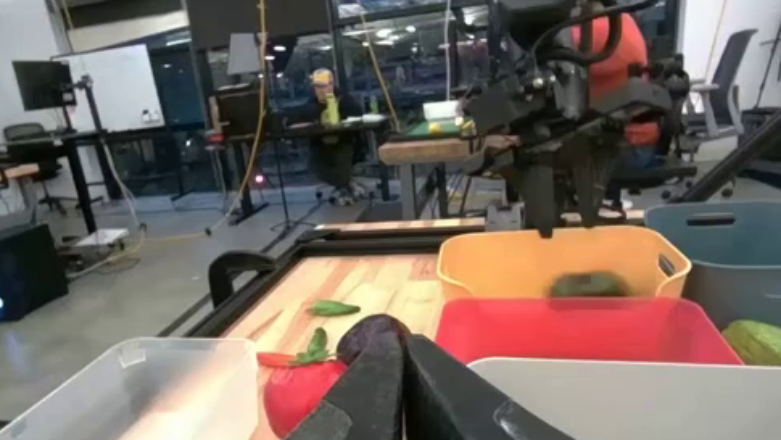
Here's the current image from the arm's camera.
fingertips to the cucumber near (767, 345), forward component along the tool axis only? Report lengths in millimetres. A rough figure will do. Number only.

226

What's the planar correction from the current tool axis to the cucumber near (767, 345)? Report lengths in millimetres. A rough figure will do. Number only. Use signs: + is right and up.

[280, -117]

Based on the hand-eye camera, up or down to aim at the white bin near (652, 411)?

down

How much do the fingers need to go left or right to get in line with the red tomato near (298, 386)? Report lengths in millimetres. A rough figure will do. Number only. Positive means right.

-47

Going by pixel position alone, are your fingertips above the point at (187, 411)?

yes

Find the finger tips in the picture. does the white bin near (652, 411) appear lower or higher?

lower

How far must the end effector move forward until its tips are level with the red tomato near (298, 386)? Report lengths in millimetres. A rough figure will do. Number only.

211

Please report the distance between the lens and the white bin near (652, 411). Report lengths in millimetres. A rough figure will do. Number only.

291

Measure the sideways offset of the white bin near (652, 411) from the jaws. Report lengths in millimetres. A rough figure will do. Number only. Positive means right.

159

